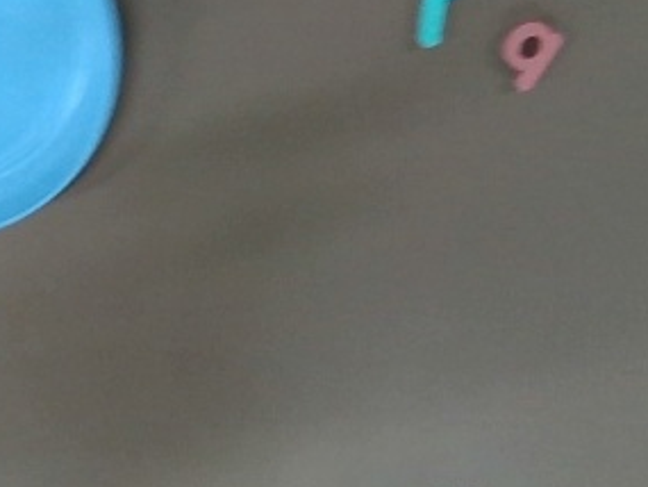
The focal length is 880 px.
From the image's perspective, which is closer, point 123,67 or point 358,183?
point 123,67

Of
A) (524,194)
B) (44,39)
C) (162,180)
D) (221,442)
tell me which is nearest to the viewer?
(44,39)

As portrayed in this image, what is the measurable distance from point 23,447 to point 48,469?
0.022 metres

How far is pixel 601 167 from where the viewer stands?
47.9 cm

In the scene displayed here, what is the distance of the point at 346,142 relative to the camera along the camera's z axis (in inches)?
17.82

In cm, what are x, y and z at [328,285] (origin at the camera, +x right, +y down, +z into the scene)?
(0.1, 2.2, 49.0)

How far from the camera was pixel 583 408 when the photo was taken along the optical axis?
0.551 metres

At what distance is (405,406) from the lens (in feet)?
1.754

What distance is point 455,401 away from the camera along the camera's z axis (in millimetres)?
537

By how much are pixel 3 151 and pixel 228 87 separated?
4.58 inches

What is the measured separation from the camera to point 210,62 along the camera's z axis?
423 millimetres

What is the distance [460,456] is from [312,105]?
0.804 feet

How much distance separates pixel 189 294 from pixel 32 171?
11.1 centimetres

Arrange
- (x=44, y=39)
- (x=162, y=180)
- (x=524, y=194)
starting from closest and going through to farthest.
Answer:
(x=44, y=39)
(x=162, y=180)
(x=524, y=194)

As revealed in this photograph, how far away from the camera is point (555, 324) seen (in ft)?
1.709

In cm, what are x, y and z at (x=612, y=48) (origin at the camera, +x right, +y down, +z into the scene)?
(14.3, -9.8, 44.9)

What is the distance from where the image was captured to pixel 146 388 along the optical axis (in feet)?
1.659

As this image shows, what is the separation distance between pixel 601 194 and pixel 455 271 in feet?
0.285

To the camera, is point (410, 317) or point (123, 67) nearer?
point (123, 67)

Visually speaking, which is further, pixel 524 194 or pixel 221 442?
pixel 221 442

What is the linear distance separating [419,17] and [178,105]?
0.125 metres

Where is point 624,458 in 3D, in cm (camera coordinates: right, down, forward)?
(18.2, 13.1, 57.3)

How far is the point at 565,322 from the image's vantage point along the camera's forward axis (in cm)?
52.1
